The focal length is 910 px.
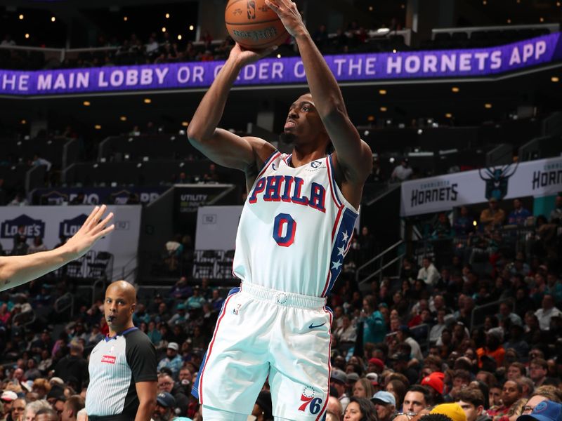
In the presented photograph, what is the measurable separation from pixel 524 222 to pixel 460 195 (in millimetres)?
3428

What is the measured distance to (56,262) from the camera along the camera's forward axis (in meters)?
4.30

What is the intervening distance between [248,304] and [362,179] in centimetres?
91

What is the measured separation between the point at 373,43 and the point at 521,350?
19.5 meters

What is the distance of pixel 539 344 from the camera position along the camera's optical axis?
13148 mm

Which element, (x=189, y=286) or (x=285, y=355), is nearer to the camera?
(x=285, y=355)

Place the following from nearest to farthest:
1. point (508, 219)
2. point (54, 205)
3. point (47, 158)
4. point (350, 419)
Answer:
point (350, 419), point (508, 219), point (54, 205), point (47, 158)

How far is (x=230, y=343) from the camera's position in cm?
475

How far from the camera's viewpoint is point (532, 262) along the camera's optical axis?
17.8m

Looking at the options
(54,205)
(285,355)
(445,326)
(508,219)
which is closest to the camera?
(285,355)

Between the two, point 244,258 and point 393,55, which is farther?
point 393,55

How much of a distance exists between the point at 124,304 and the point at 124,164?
2534cm

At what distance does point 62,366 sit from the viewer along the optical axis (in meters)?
14.5

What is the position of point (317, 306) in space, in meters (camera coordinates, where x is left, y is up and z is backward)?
(-0.20, -0.52, -4.91)

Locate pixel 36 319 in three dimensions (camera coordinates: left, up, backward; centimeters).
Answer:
(623, -279, -2323)

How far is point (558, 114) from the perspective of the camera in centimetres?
2739

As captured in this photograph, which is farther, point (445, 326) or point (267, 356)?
point (445, 326)

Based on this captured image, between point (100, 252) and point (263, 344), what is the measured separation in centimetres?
2269

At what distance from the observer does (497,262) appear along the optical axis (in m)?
18.9

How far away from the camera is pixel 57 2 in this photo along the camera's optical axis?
1556 inches

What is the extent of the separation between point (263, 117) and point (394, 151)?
6059 millimetres

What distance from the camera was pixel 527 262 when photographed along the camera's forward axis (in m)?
18.5

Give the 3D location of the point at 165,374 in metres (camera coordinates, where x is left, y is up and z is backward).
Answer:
(1.52, -2.16, -12.02)
